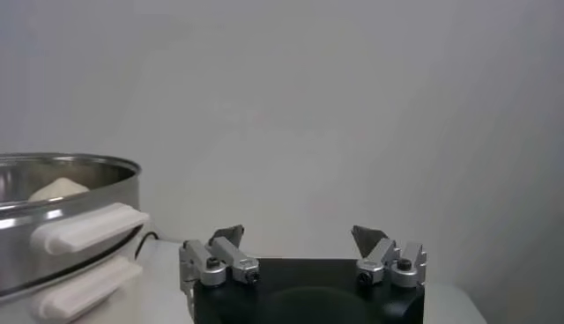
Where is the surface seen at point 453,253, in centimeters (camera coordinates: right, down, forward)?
(30.5, 16.3, 51.9)

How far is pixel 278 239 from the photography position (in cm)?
59.8

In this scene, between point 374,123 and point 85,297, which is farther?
point 374,123

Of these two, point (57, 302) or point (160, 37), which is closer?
point (57, 302)

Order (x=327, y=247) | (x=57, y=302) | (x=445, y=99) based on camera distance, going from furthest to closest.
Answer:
1. (x=327, y=247)
2. (x=445, y=99)
3. (x=57, y=302)

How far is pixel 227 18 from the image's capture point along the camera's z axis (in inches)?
22.35

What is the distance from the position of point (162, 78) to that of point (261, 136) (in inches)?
9.92

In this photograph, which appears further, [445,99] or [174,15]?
[174,15]

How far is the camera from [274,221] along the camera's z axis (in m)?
0.59

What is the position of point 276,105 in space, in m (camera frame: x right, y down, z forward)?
(-0.017, -0.112, 0.560)

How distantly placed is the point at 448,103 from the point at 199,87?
471 millimetres

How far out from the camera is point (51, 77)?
0.68m

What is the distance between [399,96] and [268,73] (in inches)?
9.65

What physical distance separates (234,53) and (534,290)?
0.69 metres

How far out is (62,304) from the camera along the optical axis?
9.45 inches

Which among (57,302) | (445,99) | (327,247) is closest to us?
(57,302)

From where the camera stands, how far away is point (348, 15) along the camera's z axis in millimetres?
506

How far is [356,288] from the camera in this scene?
143 mm

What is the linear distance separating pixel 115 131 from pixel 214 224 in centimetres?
31.4

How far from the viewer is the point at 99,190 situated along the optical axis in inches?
10.95

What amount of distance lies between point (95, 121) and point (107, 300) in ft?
1.62

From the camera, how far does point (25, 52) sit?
68.6cm

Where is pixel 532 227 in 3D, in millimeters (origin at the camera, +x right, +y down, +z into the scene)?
(419, 109, 484)
